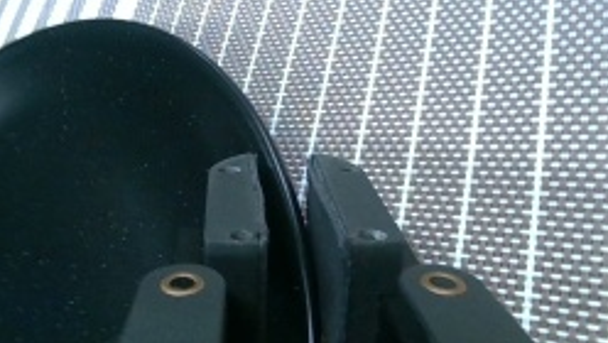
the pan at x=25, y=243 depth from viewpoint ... 16 cm
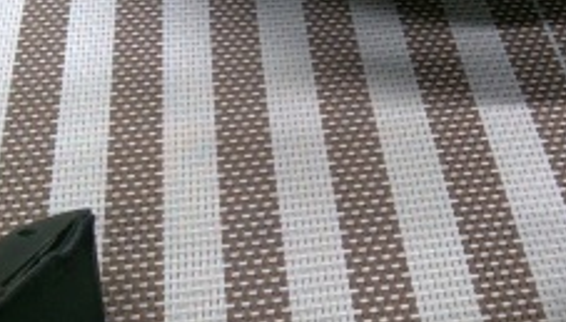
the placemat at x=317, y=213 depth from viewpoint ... 11 cm
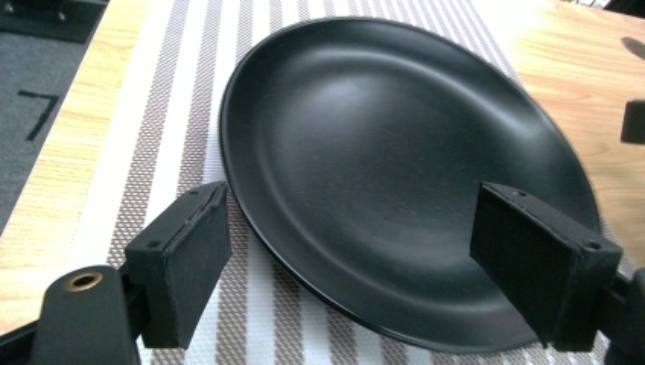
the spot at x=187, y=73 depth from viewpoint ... 20 cm
